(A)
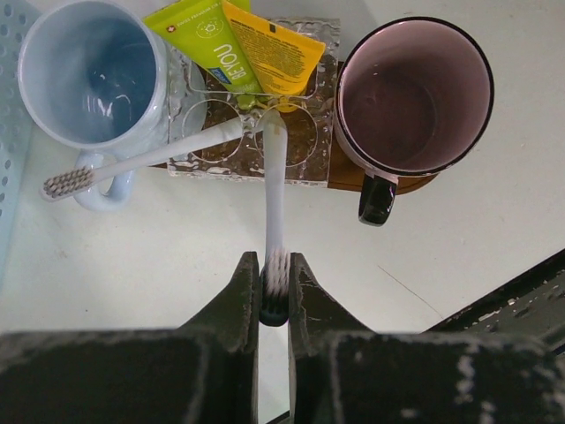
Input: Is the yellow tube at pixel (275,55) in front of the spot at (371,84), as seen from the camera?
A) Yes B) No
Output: A
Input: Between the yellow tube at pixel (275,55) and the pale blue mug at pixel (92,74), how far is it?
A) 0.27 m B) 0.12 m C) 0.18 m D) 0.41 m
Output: C
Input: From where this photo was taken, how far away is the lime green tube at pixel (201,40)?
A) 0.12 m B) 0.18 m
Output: B
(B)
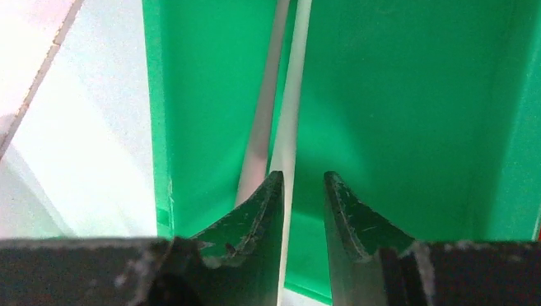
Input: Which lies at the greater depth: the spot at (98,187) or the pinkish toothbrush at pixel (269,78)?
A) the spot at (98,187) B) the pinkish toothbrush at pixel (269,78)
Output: A
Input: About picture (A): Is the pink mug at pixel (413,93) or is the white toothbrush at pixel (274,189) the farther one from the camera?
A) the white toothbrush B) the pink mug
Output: B
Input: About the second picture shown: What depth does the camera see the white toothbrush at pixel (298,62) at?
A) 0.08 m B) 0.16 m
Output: B
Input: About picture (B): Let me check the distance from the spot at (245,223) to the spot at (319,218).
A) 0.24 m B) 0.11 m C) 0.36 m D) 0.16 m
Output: B
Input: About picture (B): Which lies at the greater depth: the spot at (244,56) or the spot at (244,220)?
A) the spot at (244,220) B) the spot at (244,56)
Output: B
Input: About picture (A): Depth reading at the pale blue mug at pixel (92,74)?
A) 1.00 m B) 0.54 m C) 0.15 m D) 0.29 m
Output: D
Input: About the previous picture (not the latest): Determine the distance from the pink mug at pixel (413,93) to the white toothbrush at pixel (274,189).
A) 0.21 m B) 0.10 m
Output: A
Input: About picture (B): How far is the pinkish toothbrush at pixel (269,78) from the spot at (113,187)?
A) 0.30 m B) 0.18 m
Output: B
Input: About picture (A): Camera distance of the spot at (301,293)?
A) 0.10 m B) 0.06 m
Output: A
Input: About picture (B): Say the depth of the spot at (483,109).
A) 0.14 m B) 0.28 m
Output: A
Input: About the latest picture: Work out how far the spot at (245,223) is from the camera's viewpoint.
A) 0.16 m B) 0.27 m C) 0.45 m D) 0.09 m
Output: D
